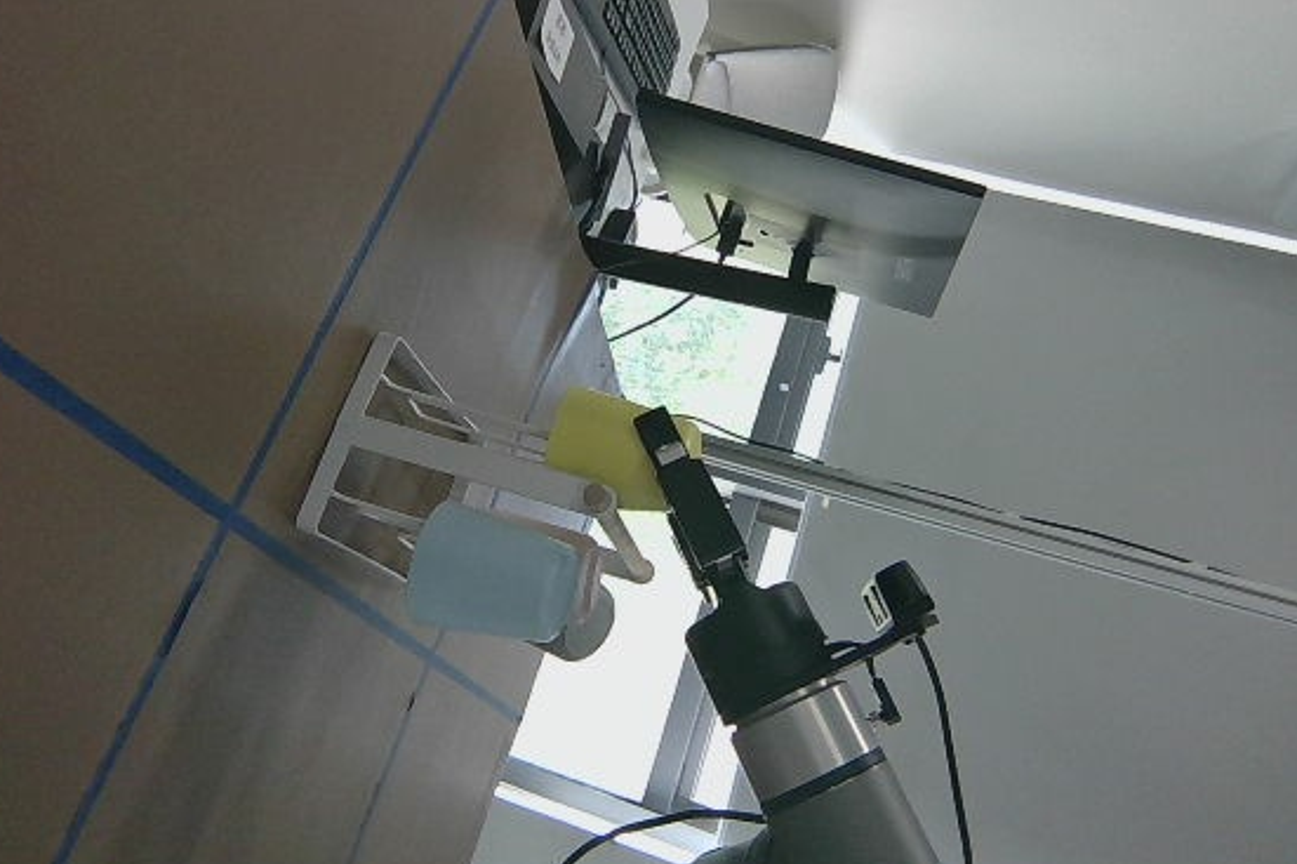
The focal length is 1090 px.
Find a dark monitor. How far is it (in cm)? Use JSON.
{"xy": [883, 222], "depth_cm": 105.0}
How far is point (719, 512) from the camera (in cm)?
61.6
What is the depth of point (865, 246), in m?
1.133
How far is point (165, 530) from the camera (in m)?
0.530
